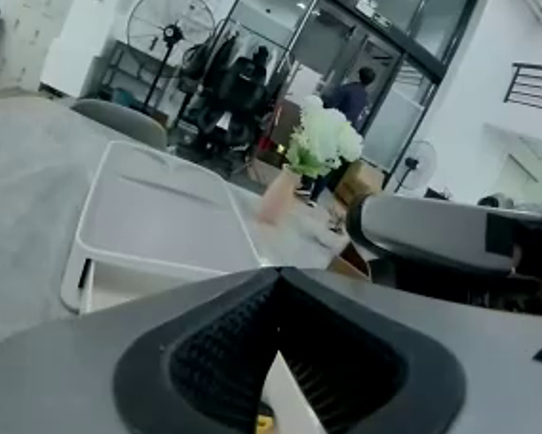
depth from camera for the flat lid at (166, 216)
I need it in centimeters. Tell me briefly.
Close to 34 centimeters.

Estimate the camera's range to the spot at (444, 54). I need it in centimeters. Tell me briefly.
Depth: 387 centimeters.

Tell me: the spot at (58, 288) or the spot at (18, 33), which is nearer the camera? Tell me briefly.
It's the spot at (58, 288).

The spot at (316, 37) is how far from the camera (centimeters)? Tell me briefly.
332 centimeters, roughly.

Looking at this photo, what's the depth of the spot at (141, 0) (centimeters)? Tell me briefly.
It's 238 centimeters away.

